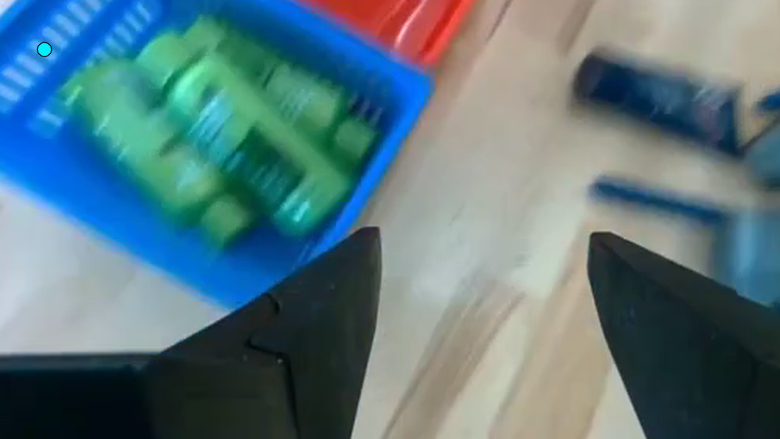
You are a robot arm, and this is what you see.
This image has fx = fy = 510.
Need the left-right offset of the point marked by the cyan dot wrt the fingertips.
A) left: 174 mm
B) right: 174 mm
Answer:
A
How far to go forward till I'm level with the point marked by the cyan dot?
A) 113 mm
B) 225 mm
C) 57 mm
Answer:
A
